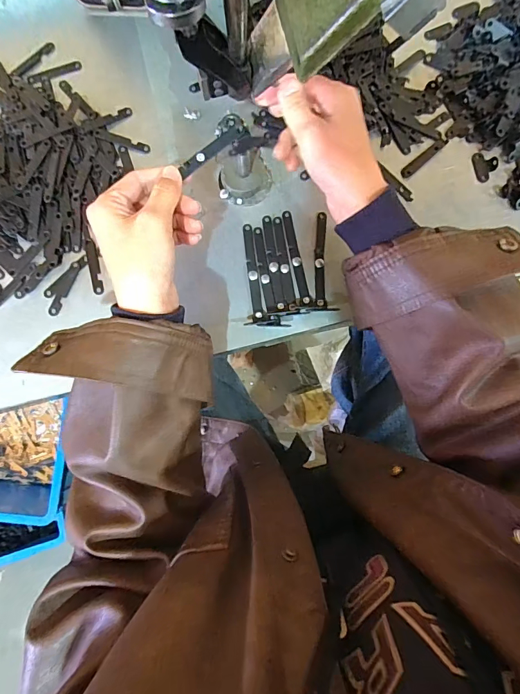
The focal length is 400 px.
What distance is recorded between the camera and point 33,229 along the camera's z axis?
1.182ft

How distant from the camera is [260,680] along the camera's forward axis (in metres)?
0.171

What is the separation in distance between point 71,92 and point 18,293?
0.200 meters

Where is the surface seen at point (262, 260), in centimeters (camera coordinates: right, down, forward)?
(0.3, -7.9, 36.3)

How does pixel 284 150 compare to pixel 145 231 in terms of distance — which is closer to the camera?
pixel 145 231

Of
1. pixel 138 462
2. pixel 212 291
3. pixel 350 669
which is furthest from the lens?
pixel 212 291

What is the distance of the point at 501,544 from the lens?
209 mm

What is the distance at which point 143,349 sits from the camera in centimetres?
25.0

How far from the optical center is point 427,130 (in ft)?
1.245

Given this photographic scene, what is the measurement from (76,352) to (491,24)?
482 millimetres

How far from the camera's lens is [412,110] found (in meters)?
0.379

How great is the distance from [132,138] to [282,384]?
0.865 meters

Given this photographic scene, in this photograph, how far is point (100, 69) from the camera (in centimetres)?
38.8

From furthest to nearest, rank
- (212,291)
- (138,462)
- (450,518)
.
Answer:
(212,291) → (138,462) → (450,518)

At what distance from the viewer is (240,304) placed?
14.12 inches

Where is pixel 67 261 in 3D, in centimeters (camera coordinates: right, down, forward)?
(-17.3, -7.7, 36.0)

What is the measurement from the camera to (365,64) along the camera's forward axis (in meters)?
0.374

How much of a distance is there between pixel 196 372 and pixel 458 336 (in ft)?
0.586

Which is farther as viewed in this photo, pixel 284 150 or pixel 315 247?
pixel 315 247

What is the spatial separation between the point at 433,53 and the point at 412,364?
318 mm

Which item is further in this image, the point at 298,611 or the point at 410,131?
the point at 410,131

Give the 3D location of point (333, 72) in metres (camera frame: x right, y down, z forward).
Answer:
(0.068, -0.255, 0.371)

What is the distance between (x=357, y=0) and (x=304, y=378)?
0.916m
